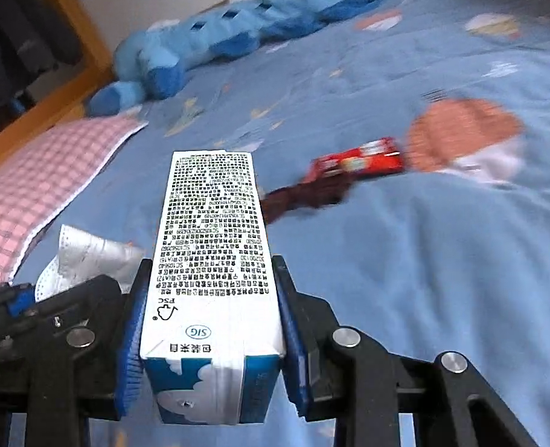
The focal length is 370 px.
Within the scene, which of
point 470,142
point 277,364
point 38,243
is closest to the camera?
point 277,364

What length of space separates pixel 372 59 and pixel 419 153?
35.4 centimetres

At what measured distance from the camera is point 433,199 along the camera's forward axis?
30.3cm

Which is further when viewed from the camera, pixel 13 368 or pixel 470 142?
pixel 470 142

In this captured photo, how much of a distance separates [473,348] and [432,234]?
0.331 ft

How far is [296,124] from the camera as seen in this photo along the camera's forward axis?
1.814ft

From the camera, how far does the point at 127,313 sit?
8.8 cm

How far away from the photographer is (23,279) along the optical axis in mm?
479

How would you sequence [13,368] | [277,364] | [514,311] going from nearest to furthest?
[13,368]
[277,364]
[514,311]

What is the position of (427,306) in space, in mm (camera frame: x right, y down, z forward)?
(106, 59, 237)

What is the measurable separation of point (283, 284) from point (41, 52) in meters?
1.295

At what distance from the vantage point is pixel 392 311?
0.247 metres

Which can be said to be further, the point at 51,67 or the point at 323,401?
the point at 51,67

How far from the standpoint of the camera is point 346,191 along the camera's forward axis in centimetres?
36.0

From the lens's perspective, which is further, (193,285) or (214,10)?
(214,10)

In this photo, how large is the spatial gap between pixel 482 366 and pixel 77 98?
4.483 ft

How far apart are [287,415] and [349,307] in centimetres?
8.8

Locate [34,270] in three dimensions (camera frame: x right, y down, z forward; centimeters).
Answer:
(-37.1, 8.5, 49.1)

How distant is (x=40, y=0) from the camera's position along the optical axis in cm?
102.6

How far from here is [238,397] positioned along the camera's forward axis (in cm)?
9.7

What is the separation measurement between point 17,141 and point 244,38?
0.773 m

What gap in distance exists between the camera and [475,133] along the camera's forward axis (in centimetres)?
34.5

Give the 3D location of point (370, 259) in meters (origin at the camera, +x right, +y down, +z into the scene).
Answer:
(0.076, 0.029, 0.289)
